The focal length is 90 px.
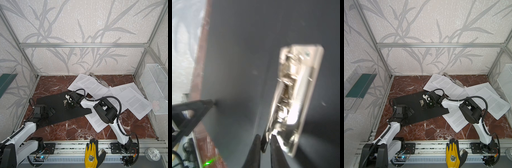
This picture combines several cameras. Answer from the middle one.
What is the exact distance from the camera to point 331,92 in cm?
6.8

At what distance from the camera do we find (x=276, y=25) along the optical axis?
104 mm

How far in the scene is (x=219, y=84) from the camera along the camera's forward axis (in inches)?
7.99

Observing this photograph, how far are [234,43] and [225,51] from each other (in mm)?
33

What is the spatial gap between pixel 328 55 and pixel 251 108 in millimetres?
106

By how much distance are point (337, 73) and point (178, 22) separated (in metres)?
0.478

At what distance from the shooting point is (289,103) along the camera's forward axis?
0.093 meters

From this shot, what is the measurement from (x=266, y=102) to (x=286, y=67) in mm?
46

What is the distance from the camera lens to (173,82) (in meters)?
0.438

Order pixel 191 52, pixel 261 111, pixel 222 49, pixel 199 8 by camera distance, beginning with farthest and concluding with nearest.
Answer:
1. pixel 191 52
2. pixel 199 8
3. pixel 222 49
4. pixel 261 111

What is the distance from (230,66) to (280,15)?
10.7 cm

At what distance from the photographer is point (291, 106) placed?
0.299ft

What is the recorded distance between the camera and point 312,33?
0.257 feet

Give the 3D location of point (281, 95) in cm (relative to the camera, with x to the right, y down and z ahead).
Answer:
(2.8, 1.2, 10.1)

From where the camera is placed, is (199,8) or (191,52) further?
(191,52)

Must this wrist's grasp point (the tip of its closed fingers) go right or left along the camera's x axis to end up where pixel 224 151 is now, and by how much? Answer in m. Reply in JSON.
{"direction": "left", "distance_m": 0.066}

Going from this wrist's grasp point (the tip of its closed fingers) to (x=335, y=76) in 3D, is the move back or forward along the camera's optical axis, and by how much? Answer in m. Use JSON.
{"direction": "back", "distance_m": 0.027}

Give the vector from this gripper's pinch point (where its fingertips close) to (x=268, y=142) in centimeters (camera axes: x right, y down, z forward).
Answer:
(0.7, 1.4, 1.7)

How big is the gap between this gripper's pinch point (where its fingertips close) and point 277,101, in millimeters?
38

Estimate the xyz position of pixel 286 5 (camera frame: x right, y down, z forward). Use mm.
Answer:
(33, -77, 97)

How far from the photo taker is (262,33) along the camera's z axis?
0.118 metres

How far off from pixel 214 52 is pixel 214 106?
4.52 inches

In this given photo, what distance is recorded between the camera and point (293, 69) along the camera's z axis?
8.9 centimetres

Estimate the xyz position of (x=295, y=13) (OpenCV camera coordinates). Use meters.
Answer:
(0.039, -0.065, 0.090)

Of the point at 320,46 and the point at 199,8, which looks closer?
the point at 320,46

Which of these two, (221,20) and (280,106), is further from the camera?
(221,20)

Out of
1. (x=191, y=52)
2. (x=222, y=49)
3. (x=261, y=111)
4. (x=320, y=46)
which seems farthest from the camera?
(x=191, y=52)
